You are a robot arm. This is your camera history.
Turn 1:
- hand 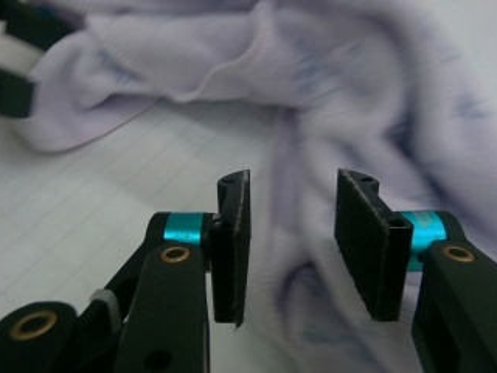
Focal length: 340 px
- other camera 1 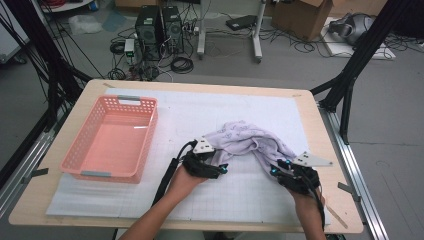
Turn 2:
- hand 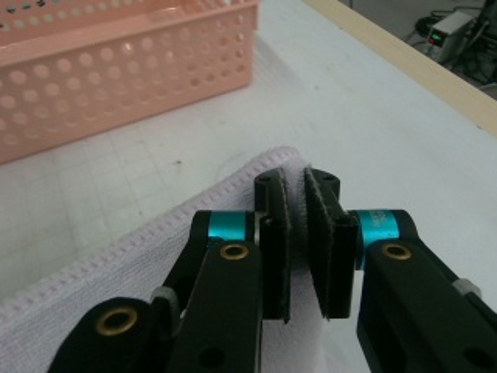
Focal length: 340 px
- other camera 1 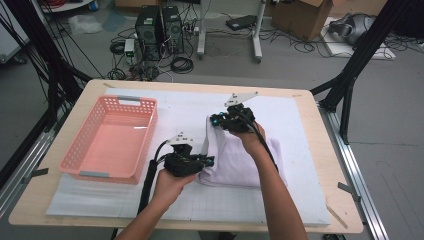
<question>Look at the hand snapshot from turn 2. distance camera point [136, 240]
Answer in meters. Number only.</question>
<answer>0.097</answer>
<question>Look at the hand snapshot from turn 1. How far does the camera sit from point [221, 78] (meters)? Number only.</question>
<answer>0.195</answer>
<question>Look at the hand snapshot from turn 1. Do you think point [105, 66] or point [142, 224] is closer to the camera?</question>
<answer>point [142, 224]</answer>
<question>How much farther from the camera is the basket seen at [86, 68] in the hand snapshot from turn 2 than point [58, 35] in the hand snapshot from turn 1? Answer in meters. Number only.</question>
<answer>0.040</answer>
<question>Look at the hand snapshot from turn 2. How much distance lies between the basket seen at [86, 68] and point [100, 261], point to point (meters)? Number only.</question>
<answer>0.208</answer>
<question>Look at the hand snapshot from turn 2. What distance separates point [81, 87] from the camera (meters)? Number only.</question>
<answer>0.260</answer>
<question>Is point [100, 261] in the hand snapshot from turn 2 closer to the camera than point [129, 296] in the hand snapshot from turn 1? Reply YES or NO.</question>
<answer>NO</answer>
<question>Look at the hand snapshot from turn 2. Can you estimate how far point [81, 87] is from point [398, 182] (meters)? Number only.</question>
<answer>0.253</answer>
